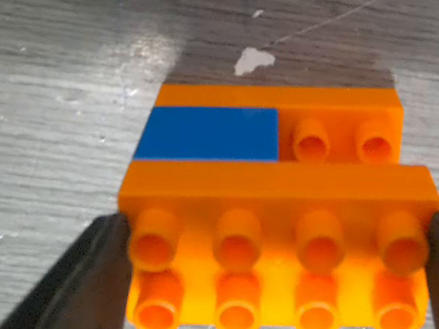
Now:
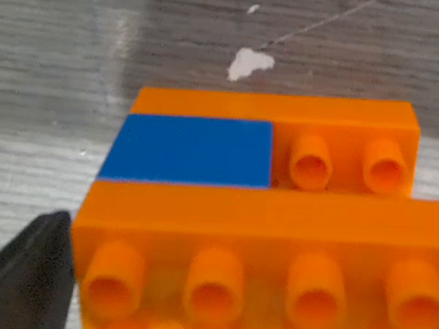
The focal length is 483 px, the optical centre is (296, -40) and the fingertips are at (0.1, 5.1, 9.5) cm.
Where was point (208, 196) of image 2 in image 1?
[223, 171]
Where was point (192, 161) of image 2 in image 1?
[208, 143]
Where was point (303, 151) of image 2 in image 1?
[305, 132]
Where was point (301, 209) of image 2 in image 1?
[306, 176]
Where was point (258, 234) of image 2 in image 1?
[272, 196]
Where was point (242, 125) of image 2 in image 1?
[252, 113]
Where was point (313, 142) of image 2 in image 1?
[313, 125]
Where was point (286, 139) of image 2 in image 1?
[290, 123]
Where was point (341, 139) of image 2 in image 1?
[337, 121]
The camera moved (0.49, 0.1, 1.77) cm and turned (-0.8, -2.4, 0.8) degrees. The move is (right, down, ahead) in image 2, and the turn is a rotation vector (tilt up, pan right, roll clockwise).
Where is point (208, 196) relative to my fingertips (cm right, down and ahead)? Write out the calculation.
Same point in image 1: (223, 171)
Lens distortion: small
Corrected for the turn = (223, 171) rotated by (0.8, 2.4, -0.8) degrees = (247, 163)
Disparity in x = 247 − 208 = 39 px
Pixels from centre = 247 − 296 = -49 px
Depth = (focal length × move right − pixels from centre × move ahead) ÷ disparity = (483 × 0.49 − (-49) × 1.77) ÷ 39 = (236.67 − (-86.73)) ÷ 39 = 323.4 ÷ 39 = 8.3 cm
Right of the camera ≈ -1.5 cm
Down from the camera ≈ 3.8 cm
From the fingertips = (right, down, depth) − fingertips = (-1.5, 3.8, 8.3) − (0.1, 5.1, 9.5) = (-1.6, -1.3, -1.2) cm
If I closed now, would that point be between the fingertips? maybe
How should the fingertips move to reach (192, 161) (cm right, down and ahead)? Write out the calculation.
Same point in image 1: (208, 143)
Lens distortion: small
Corrected for the turn = (208, 143) rotated by (0.8, 2.4, -0.8) degrees = (232, 135)
Disparity in x = 232 − 192 = 40 px
Pixels from centre = 232 − 296 = -64 px
Depth = (focal length × move right − pixels from centre × move ahead) ÷ disparity = (483 × 0.49 − (-64) × 1.77) ÷ 40 = (236.67 − (-113.28)) ÷ 40 = 349.95 ÷ 40 = 8.7 cm
Right of the camera ≈ -1.9 cm
Down from the camera ≈ 3.4 cm
From the fingertips = (right, down, depth) − fingertips = (-1.9, 3.4, 8.7) − (0.1, 5.1, 9.5) = (-2.0, -1.7, -0.8) cm
If I closed now, would that point be between the fingertips? no
